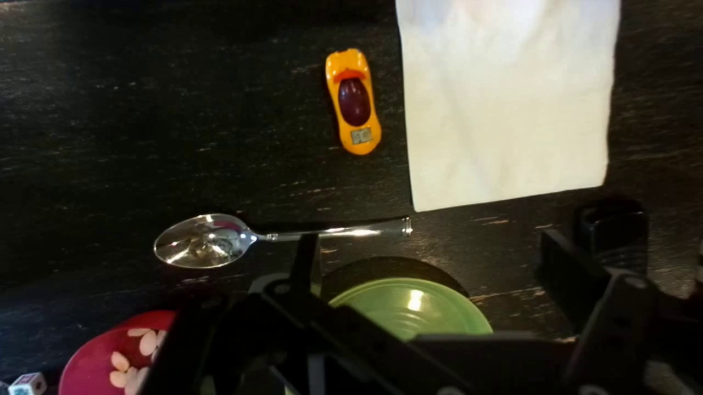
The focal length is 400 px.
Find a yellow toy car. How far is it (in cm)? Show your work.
Position in the image: (354, 103)
Edge pixels: (342, 51), (365, 153)
Apparent size = √((365 − 342)² + (153 − 51)²) = 105 px
True size ≈ 7.4 cm
Depth = focal length × true size / apparent size = 400 × 7.4 / 105 = 28.2 cm
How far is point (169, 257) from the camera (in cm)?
31.1
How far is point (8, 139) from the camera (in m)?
0.29
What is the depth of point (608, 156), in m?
0.33
